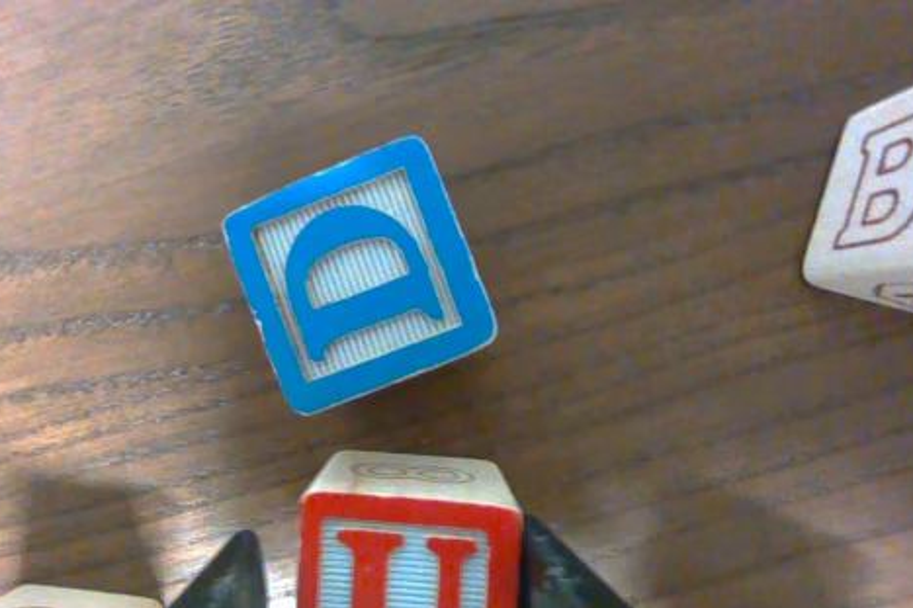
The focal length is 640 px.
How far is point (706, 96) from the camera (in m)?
0.110
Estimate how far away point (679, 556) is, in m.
0.111
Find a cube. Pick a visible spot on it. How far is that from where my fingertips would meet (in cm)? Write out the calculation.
Where the fingertips would meet: at (367, 581), depth ~ 9.5 cm
Cube: at (350, 255), depth ~ 8.6 cm
Ahead = object depth - fingertip depth = 8.6 - 9.5 = -0.9 cm
Right of the fingertips ~ -0.2 cm
Down from the fingertips ~ -4.7 cm
Straight-line distance = sqrt(ahead**2 + right**2 + down**2) = sqrt((-0.9)**2 + (-0.2)**2 + (-4.7)**2) = 4.8 cm
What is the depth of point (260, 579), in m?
0.093
